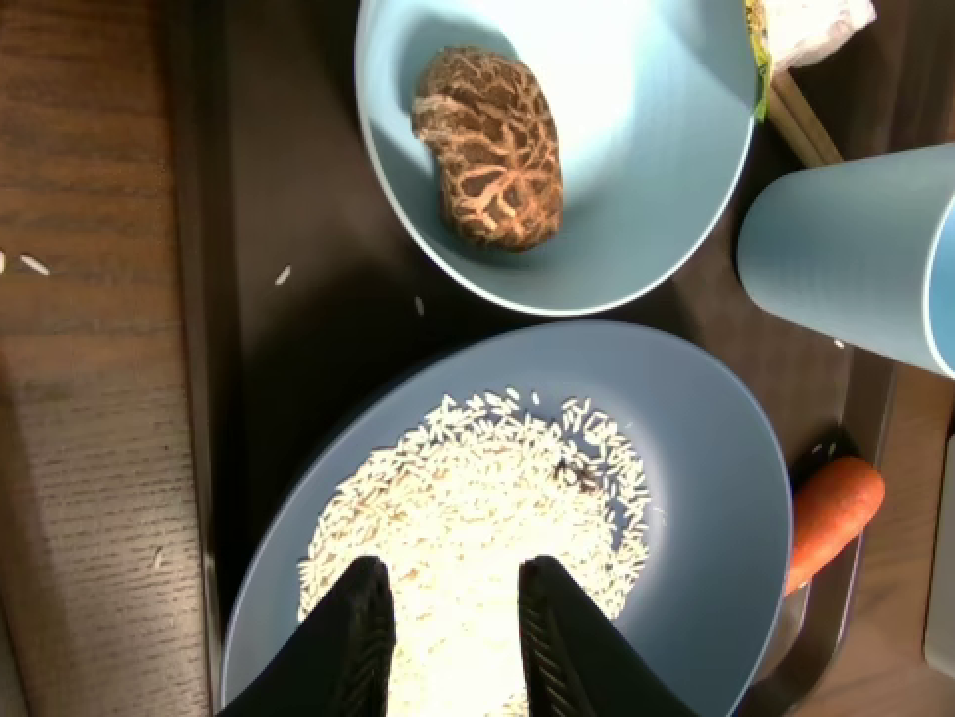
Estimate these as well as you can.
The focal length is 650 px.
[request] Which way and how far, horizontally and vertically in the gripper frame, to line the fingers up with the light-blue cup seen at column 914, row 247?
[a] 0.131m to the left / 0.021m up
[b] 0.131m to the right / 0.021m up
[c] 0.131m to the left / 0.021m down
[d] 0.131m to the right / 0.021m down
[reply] b
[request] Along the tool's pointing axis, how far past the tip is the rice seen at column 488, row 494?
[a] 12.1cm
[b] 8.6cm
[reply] a
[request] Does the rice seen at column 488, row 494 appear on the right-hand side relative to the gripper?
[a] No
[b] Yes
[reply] b
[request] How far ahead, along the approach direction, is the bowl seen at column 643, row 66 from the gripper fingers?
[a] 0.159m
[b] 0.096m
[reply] a
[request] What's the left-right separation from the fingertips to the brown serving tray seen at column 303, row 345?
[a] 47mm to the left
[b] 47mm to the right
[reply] a
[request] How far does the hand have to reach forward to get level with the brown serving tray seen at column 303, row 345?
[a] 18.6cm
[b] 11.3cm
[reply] b
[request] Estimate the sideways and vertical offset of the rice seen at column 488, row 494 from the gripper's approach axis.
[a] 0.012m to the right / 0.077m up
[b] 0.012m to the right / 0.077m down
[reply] b
